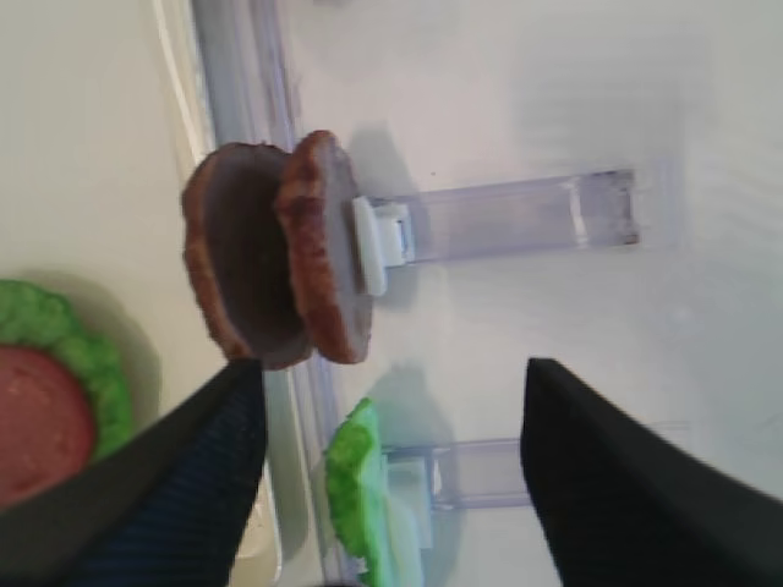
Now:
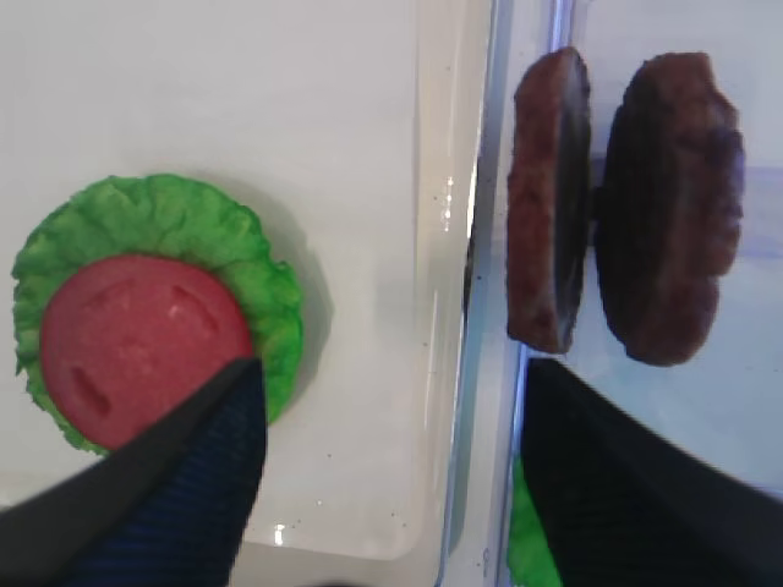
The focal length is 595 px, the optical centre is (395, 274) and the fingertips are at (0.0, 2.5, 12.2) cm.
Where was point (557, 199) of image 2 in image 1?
[217, 263]
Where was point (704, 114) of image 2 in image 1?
[292, 188]
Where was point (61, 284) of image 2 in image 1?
out of view
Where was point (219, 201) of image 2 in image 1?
[35, 293]
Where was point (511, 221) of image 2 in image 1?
[192, 284]
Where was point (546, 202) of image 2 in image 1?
[204, 268]
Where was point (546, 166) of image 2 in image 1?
[199, 243]
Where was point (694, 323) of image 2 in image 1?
[331, 333]
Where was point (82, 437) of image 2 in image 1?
out of view
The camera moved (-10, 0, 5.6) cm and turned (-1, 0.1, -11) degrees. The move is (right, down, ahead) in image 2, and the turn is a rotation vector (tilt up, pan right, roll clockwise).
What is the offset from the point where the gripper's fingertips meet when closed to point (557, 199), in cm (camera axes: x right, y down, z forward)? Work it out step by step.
Match in image 1: (217, 263)
Lens distortion: small
Without the rotation = (217, 263) rotated by (1, -0.1, 11) degrees = (222, 219)
Disparity in x = 222 - 557 = -335 px
Pixels from centre = 222 - 395 = -173 px
Depth = (focal length * move right - pixels from centre * move ahead) / disparity = (595 * (-10) - (-173) * 5.6) / (-335) = (-5950 - (-968.8)) / (-335) = -4981.2 / (-335) = 14.9 cm
Right of the camera = (x - centre x) * depth / focal length = (557 - 395) * 14.9 / 595 = 4.1 cm
Down from the camera = (y - centre y) * depth / focal length = (199 - 274) * 14.9 / 595 = -1.9 cm
Offset = (right, down, depth) - fingertips = (4.1, -1.9, 14.9) - (0.0, 2.5, 12.2) = (4.1, -4.4, 2.7) cm
Between the fingers? no
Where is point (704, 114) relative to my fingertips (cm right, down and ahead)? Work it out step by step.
Match in image 1: (292, 188)
Lens distortion: small
Without the rotation = (292, 188) rotated by (1, -0.1, 11) degrees = (310, 159)
Disparity in x = 310 - 704 = -394 px
Pixels from centre = 310 - 395 = -85 px
Depth = (focal length * move right - pixels from centre * move ahead) / disparity = (595 * (-10) - (-85) * 5.6) / (-394) = (-5950 - (-476)) / (-394) = -5474 / (-394) = 13.9 cm
Right of the camera = (x - centre x) * depth / focal length = (704 - 395) * 13.9 / 595 = 7.2 cm
Down from the camera = (y - centre y) * depth / focal length = (114 - 274) * 13.9 / 595 = -3.7 cm
Offset = (right, down, depth) - fingertips = (7.2, -3.7, 13.9) - (0.0, 2.5, 12.2) = (7.2, -6.2, 1.7) cm
Between the fingers? no
